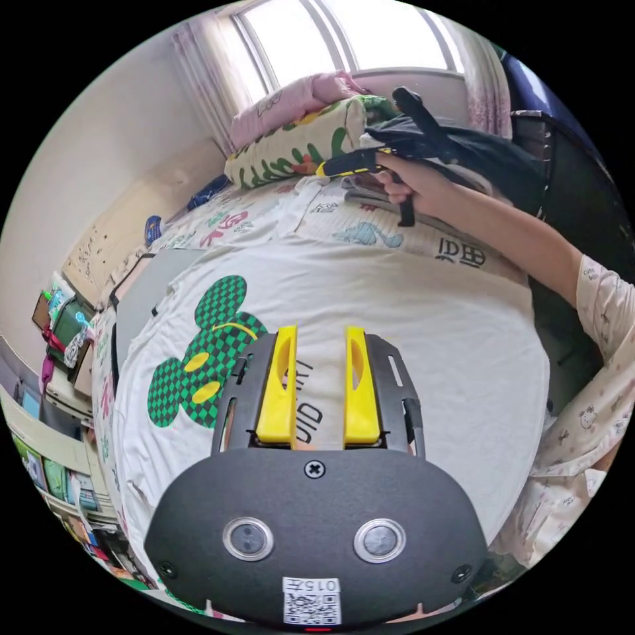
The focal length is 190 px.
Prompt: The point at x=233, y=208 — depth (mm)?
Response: 1043 mm

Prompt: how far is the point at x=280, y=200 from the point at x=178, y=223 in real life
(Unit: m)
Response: 1.713 m

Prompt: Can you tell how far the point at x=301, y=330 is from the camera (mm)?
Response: 335 mm

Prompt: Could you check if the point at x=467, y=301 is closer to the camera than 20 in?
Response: yes

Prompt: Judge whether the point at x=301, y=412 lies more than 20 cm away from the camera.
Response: yes

